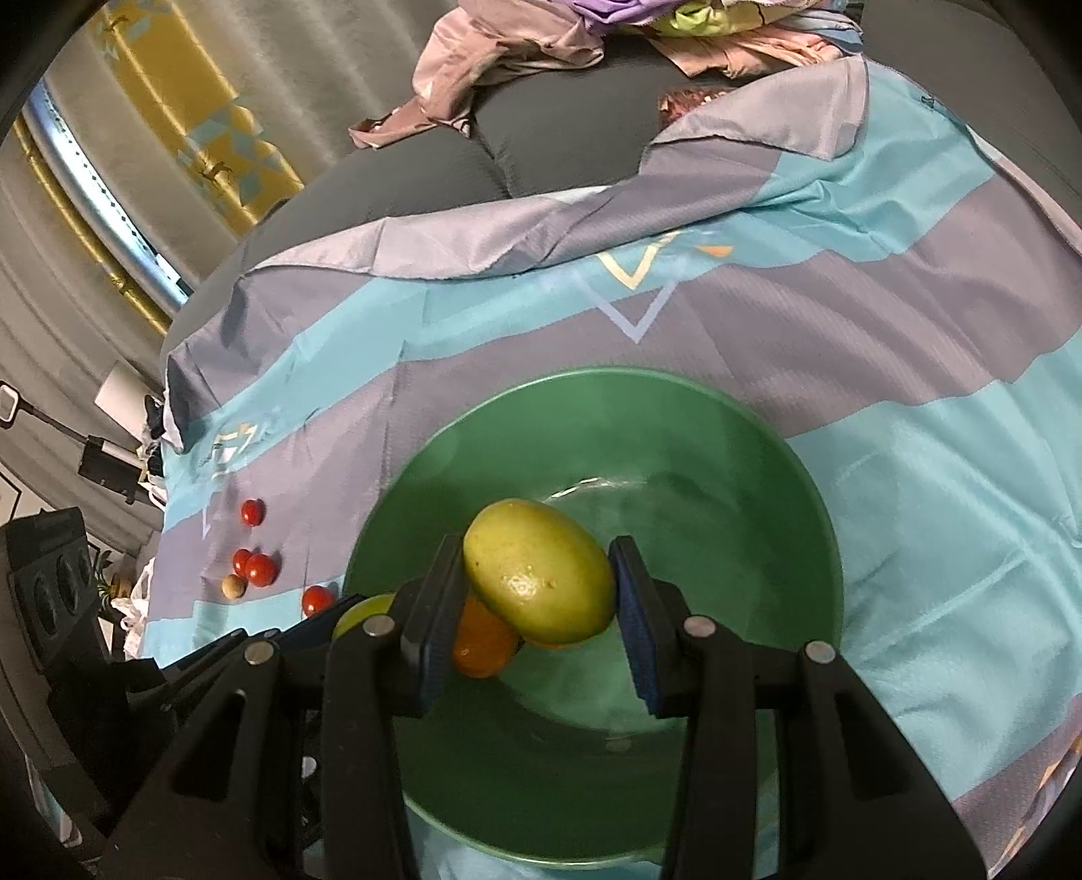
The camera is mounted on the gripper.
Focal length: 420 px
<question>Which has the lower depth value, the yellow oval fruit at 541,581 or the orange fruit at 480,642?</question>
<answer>The yellow oval fruit</answer>
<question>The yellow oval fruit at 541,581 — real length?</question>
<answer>4.6cm</answer>
